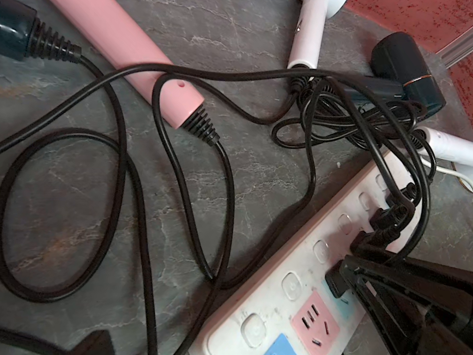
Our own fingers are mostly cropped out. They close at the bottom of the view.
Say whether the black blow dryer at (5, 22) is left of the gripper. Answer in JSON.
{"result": true}

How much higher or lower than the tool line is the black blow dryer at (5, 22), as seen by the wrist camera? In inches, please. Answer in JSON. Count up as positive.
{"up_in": 2.9}

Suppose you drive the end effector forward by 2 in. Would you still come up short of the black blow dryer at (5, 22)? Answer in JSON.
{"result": true}

